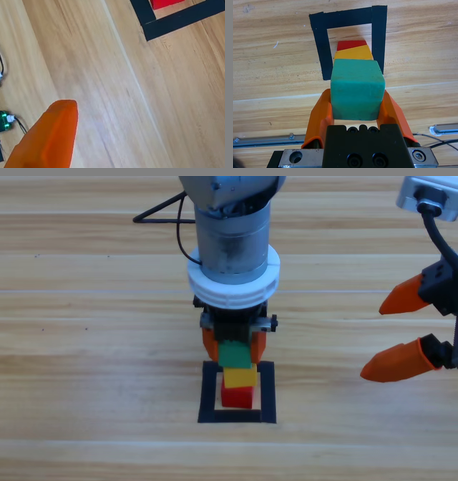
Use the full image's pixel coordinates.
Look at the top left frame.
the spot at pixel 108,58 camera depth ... 34.0 centimeters
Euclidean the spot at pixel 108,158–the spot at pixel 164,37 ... 15.3 centimeters
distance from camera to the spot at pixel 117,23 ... 34.3 centimeters
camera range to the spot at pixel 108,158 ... 32.6 centimeters
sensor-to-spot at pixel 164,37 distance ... 33.3 centimeters
